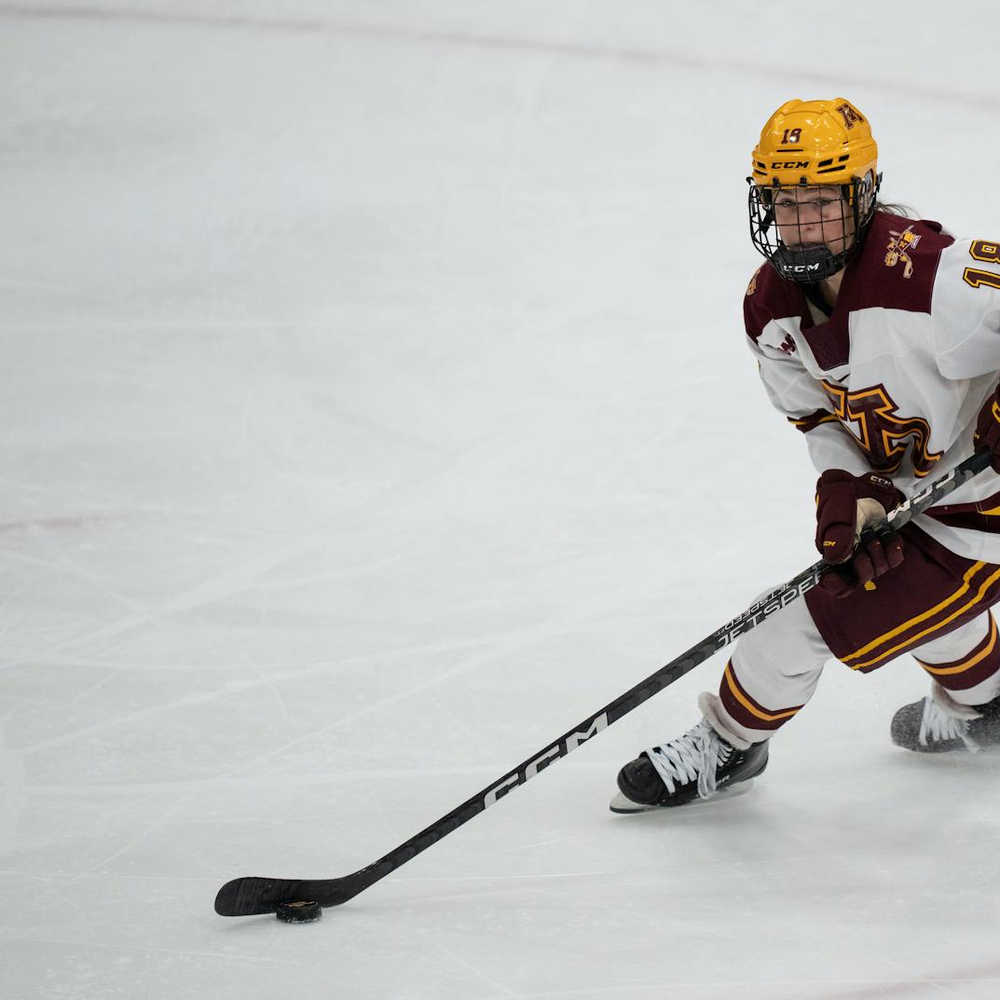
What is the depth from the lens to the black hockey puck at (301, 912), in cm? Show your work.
Opposite edges: (274, 912), (322, 912)
True span across the line of sight ~ 8.5 cm
Span in the image = 322 - 274 = 48 px
Focal length ~ 14320 px
Depth = focal length * true span / span in the image = 14320 * 8.5 / 48 = 2535.8 cm
